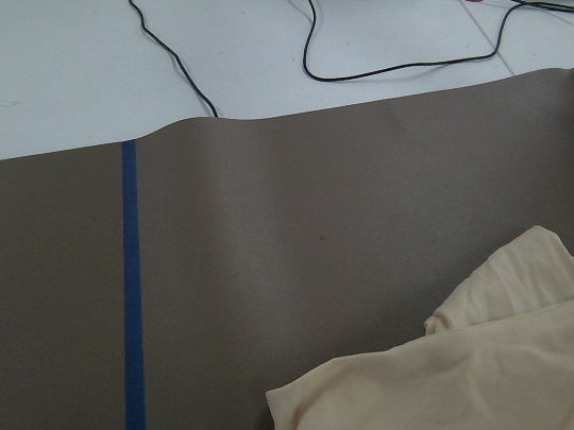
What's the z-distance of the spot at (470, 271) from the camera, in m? 0.299 m.
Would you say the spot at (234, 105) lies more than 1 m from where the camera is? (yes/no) No.
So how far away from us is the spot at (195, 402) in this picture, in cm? 25.8 cm.
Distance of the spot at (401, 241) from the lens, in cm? 31.3 cm.
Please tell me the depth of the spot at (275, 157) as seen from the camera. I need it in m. 0.358 m.
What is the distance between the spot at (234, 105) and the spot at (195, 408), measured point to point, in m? 0.366 m.
